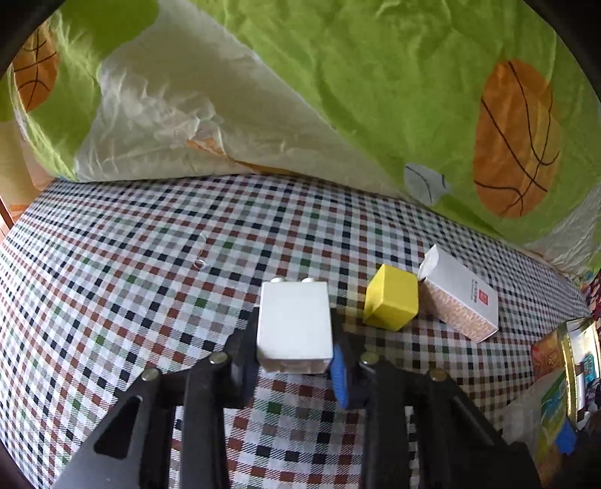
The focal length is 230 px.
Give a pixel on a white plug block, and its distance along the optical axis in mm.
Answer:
(294, 326), 94 mm

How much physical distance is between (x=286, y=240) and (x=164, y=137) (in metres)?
0.145

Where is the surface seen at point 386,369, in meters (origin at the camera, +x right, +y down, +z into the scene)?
(0.033, 0.039, 0.069)

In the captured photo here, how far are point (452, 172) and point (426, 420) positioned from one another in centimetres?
18.7

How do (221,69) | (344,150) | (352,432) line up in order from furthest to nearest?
(344,150) → (221,69) → (352,432)

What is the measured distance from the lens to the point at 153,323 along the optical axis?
115 millimetres

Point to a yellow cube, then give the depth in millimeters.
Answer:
[391, 297], 118 millimeters

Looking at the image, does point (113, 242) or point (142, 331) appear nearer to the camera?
point (142, 331)

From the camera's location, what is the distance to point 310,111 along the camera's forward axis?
5.98 inches

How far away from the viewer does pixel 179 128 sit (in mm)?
155

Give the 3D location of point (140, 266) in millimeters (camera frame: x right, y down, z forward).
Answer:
(-108, 6, 137)

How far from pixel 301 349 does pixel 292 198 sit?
0.143 metres

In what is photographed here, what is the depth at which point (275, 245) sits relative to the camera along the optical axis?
0.545ft

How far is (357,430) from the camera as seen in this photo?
0.093m

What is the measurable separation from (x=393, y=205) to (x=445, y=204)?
2.52 inches

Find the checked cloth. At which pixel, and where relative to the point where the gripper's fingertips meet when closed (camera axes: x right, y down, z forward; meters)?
[132,263], offset (-0.116, -0.030, 0.006)

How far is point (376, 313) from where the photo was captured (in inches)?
4.86

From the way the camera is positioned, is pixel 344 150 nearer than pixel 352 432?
No

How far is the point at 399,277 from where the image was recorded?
12.7 cm

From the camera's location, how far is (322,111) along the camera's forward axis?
14.9 cm

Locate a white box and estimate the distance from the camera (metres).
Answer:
(460, 295), 0.129 metres
